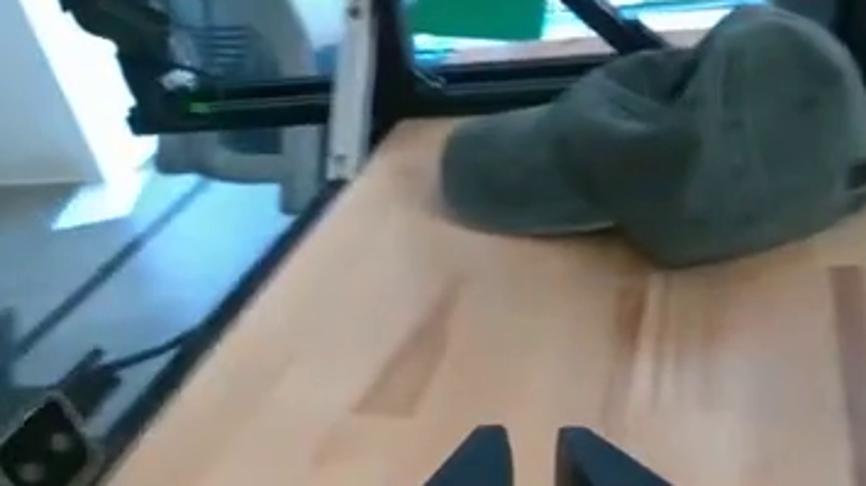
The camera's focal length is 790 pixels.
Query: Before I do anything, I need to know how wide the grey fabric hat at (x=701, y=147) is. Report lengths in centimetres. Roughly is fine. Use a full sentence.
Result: Edge to edge, the grey fabric hat at (x=701, y=147) spans 21 centimetres.
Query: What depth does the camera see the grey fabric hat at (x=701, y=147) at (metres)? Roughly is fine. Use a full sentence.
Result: The estimated depth of the grey fabric hat at (x=701, y=147) from the camera is 0.40 metres.
